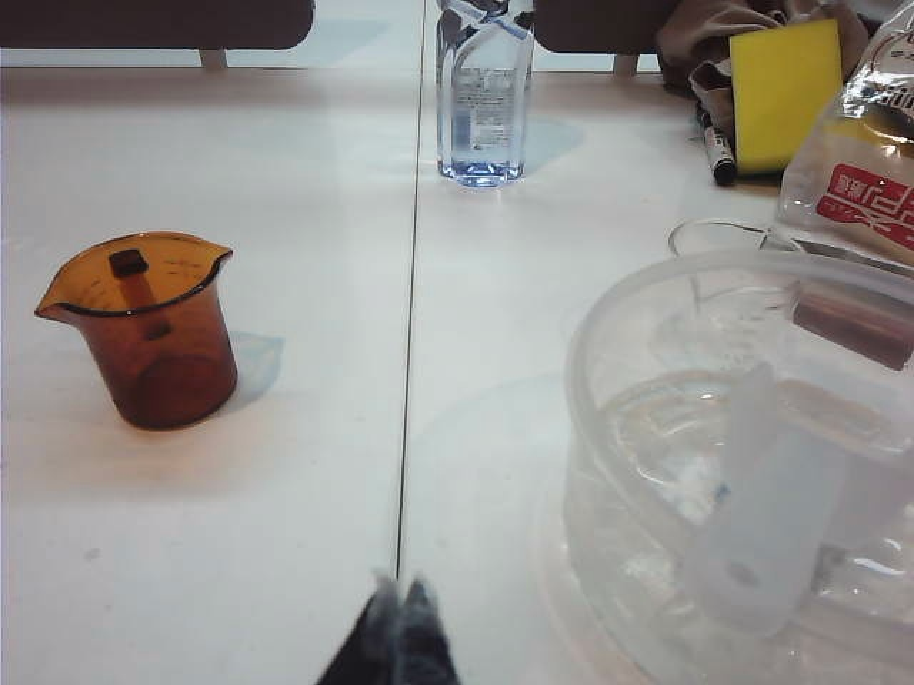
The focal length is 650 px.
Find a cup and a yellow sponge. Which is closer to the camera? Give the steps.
Cup: at (150, 336), depth ≈ 23.6 cm
Yellow sponge: at (784, 86), depth ≈ 44.4 cm
Compare the depths: 23.6 < 44.4
Answer: cup
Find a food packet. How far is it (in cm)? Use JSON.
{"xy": [864, 171], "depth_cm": 33.8}
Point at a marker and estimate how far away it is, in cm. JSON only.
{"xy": [714, 143], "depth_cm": 48.3}
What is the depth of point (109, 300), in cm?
26.4
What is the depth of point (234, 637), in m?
0.202
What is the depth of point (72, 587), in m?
0.214
